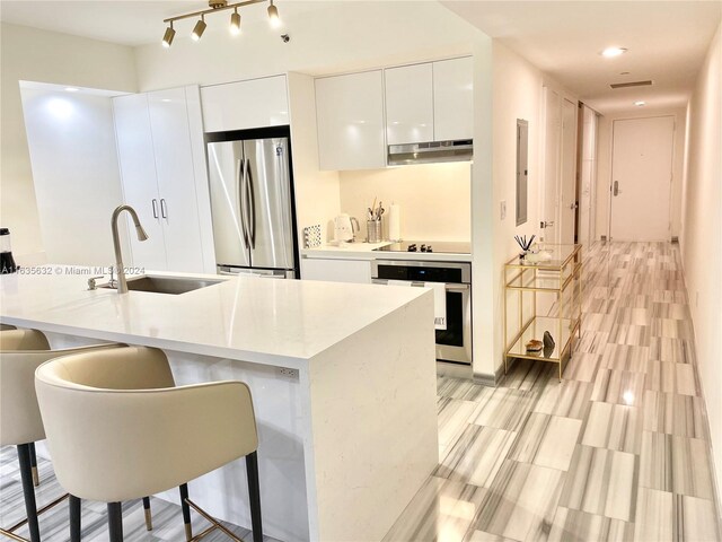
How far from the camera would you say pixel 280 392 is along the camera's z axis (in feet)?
6.79

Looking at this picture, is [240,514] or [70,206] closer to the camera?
[240,514]

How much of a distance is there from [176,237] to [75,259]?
37.9 inches

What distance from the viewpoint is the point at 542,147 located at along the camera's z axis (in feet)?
15.6

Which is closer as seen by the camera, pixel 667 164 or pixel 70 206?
pixel 70 206

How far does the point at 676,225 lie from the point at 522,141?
22.3 feet

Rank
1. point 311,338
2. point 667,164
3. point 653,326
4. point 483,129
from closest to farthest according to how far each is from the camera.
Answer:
point 311,338 < point 483,129 < point 653,326 < point 667,164

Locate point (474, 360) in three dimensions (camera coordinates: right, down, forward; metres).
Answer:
(0.79, 0.62, 3.77)

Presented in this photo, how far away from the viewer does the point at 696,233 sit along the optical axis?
449 cm

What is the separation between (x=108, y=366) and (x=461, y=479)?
5.49ft

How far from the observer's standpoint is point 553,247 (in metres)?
4.25

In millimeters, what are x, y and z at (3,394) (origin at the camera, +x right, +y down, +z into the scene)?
(-1255, 434, 1913)

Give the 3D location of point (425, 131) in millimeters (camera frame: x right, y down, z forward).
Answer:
(454, -975, 3809)

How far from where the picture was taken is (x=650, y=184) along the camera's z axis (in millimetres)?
9570

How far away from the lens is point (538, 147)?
4.64 metres

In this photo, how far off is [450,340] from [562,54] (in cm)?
224

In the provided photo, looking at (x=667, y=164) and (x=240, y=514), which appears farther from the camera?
(x=667, y=164)

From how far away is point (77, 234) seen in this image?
4832 millimetres

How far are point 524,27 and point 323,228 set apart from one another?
6.85 ft

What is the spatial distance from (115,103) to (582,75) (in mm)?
4182

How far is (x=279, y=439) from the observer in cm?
214

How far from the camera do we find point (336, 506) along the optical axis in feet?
6.20

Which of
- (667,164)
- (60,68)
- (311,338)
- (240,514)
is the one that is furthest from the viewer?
(667,164)
